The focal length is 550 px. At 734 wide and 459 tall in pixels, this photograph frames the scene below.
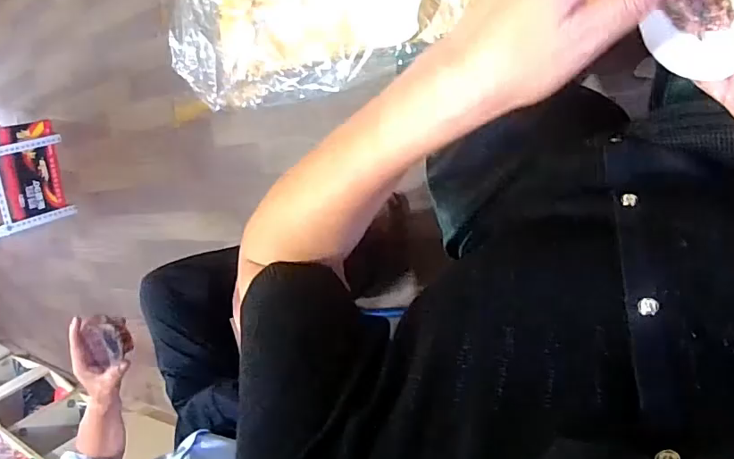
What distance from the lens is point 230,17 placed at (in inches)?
20.54

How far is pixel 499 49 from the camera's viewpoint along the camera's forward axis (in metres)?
0.238

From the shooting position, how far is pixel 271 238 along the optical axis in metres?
0.366

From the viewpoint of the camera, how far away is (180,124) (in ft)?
5.332

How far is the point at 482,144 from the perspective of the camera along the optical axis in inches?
20.55

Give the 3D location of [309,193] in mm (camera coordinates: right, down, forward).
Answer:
(-36, -22, 342)

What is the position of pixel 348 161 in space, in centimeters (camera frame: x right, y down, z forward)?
(-1.1, -3.9, 31.6)

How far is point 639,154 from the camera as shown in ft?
1.178

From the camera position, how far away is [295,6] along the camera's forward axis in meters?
0.478

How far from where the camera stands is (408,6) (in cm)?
42.1

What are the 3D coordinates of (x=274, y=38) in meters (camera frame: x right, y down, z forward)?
(-0.093, -0.177, 0.499)

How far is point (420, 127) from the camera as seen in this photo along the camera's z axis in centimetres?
27.6
